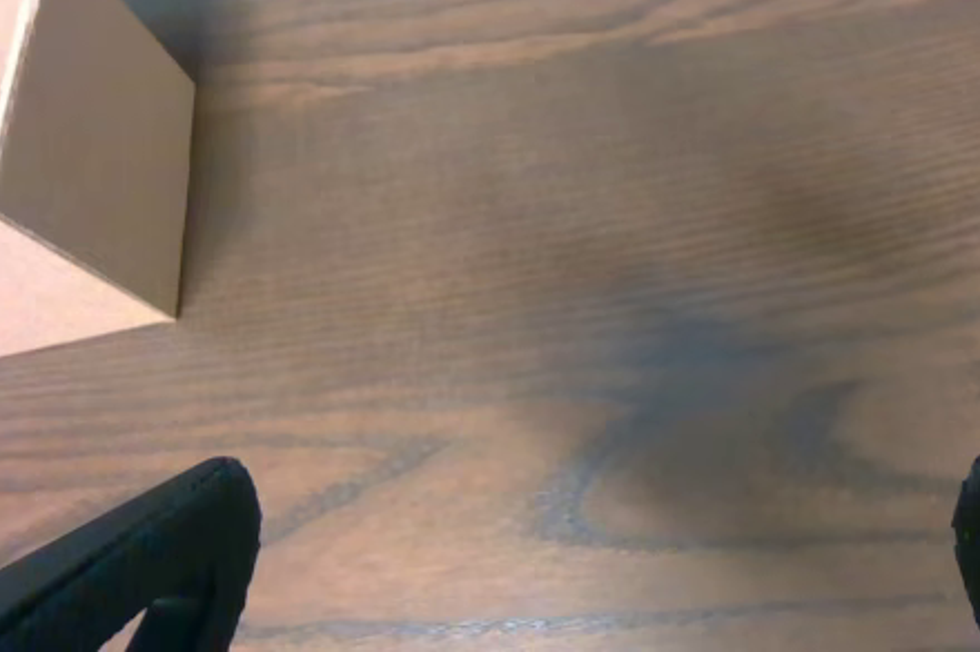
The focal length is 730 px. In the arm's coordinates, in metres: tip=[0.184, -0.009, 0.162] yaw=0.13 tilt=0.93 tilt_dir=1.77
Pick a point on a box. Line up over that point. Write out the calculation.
Box: at (43, 94)
Going straight down, the gripper lands at: (645, 590)
Error right in the image ≈ -0.208 m
Error up in the image ≈ 0.155 m
Image right, in the arm's axes = (cos(yaw), sin(yaw)) = (cos(0.13), sin(0.13)) = (0.992, 0.130)
Image up, in the arm's axes = (-sin(yaw), cos(yaw)) = (-0.130, 0.992)
Move = error right · image right + error up · image up = -0.208 · (0.992, 0.130) + 0.155 · (-0.130, 0.992) = (-0.226, 0.127) m
New position = tip + move = (0.184, -0.009) + (-0.226, 0.127) = (-0.042, 0.118) m
Distance to move = √((-0.226)² + 0.127²) = 0.259 m
Lined up to begin with (within 0.02 m)? 0.259 ≥ 0.02, so no
